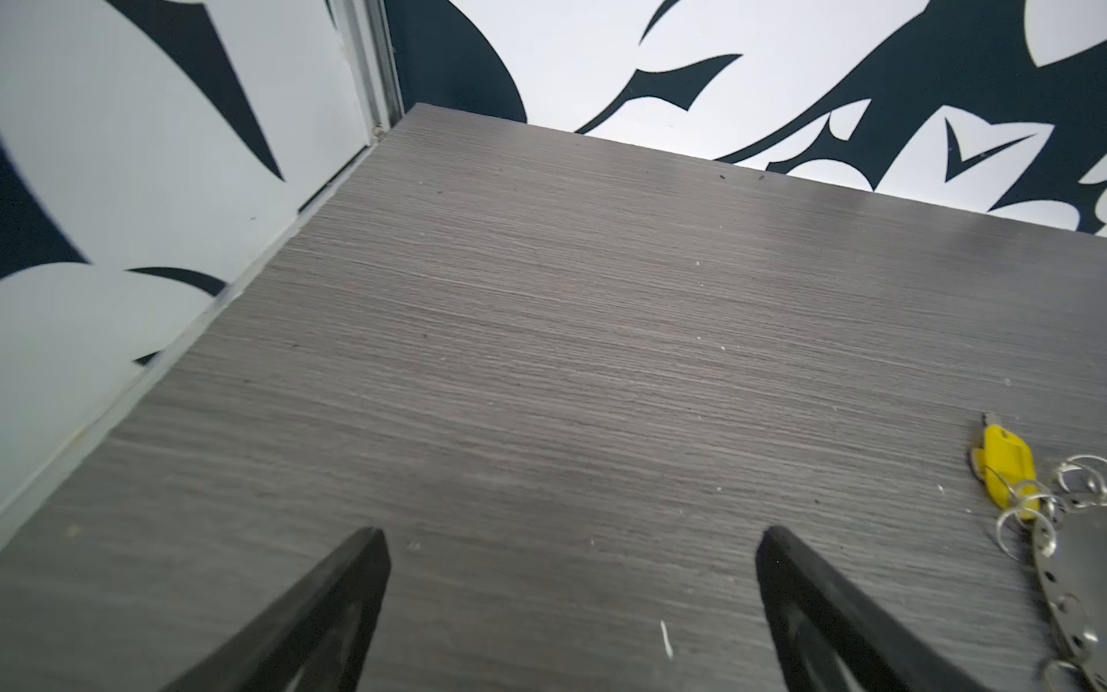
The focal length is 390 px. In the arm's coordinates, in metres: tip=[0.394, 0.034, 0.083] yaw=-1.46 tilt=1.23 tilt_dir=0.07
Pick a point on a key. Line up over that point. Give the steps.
Key: pixel (1006, 467)
Where the gripper would land: (544, 613)
Gap right in the image ≈ 0.239 m
Gap up in the image ≈ 0.059 m
Image right, in the arm's axes = (cos(yaw), sin(yaw)) = (cos(-1.46), sin(-1.46)) = (0.111, -0.994)
Image up, in the arm's axes = (-sin(yaw), cos(yaw)) = (0.994, 0.111)
Move = gap right × image right + gap up × image up = 0.239 × (0.111, -0.994) + 0.059 × (0.994, 0.111) = (0.085, -0.231) m
Goal = tip + move = (0.394, 0.034) + (0.085, -0.231) = (0.479, -0.197) m
Distance to move = √(0.085² + (-0.231)²) = 0.246 m
Already lined up (within 0.02 m)? 0.246 ≥ 0.02, so no
